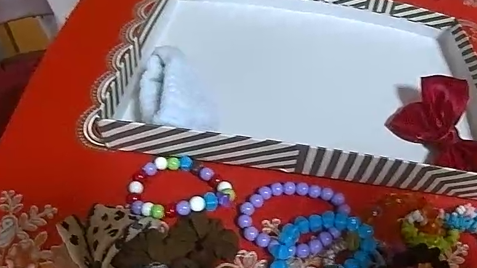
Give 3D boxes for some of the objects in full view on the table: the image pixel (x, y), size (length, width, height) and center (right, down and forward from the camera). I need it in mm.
multicolored bead bracelet: [224, 194]; [71, 53, 24]; [-40, 35, 255] mm

